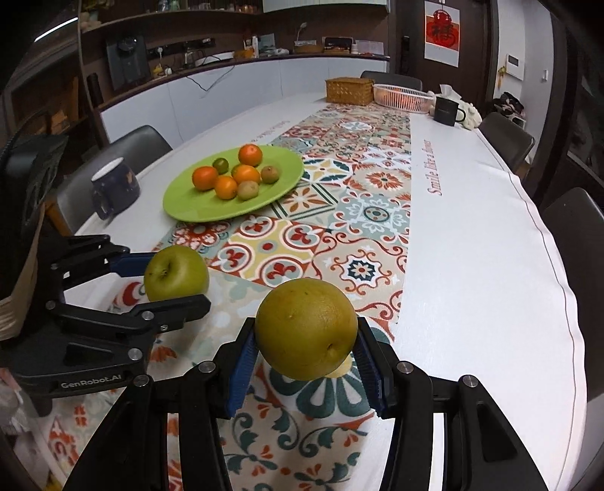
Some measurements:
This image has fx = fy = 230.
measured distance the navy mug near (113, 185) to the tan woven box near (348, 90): 31 inches
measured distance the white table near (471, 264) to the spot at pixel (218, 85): 59 inches
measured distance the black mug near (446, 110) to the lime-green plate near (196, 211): 32 inches
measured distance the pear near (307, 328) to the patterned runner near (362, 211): 9 inches
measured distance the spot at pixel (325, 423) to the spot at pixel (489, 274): 9 inches
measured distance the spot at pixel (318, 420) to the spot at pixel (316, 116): 27 inches
